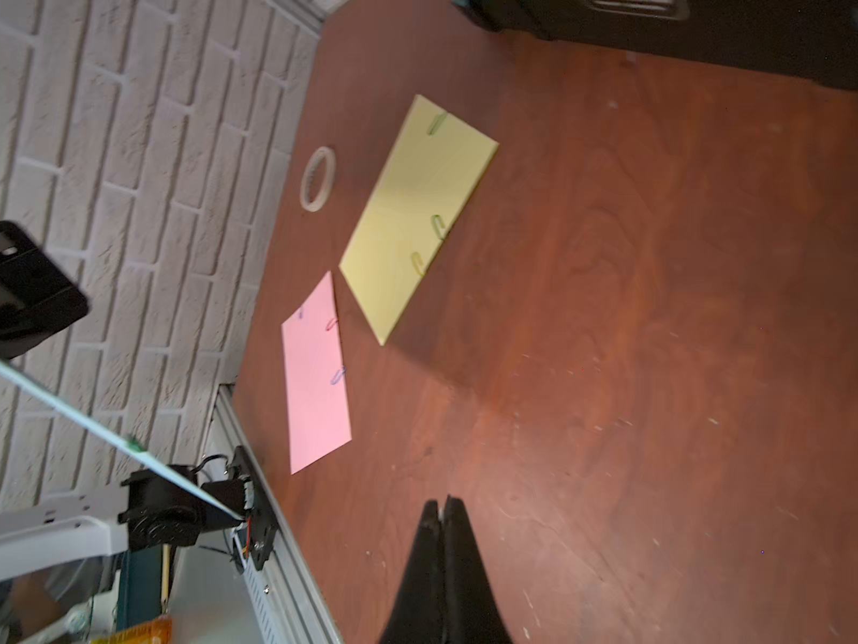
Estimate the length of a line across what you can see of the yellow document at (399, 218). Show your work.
Physical span ≈ 21.2 cm
Edges: (355, 297), (458, 118)
Span in pixels = √((458 − 355)² + (297 − 118)²) = 207 px
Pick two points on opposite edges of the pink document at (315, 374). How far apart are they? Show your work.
Physical span ≈ 21.0 cm
Edges: (310, 294), (321, 456)
Span in pixels = √((321 − 310)² + (456 − 294)²) = 162 px
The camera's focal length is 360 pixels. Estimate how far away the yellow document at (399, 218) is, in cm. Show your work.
Distance from the camera = focal length × physical span ÷ span in pixels = 360 × 21.2 ÷ 207 = 36.9 cm
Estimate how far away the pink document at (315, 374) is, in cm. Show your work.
Distance from the camera = focal length × physical span ÷ span in pixels = 360 × 21.0 ÷ 162 = 46.7 cm
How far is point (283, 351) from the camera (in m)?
0.566
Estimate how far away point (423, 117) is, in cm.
38.7
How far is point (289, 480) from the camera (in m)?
0.483
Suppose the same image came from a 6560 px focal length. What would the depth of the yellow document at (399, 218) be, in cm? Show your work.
Distance from the camera = focal length × physical span ÷ span in pixels = 6560 × 21.2 ÷ 207 = 671.8 cm
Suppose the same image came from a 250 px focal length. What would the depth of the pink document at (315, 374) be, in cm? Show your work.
Distance from the camera = focal length × physical span ÷ span in pixels = 250 × 21.0 ÷ 162 = 32.4 cm
